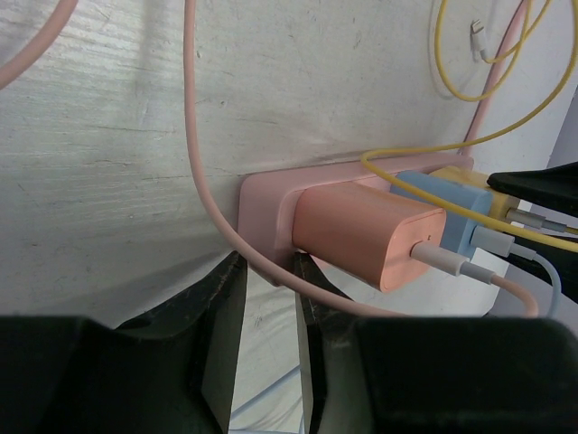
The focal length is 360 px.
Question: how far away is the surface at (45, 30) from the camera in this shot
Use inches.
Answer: 3.5 inches

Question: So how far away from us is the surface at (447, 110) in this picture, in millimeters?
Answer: 267 millimeters

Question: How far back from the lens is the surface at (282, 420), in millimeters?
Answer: 247 millimeters

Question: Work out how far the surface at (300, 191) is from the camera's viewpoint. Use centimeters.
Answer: 14.0 centimeters

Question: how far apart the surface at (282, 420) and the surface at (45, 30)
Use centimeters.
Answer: 25.3 centimeters

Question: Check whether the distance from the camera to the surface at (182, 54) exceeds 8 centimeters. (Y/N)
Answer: Y

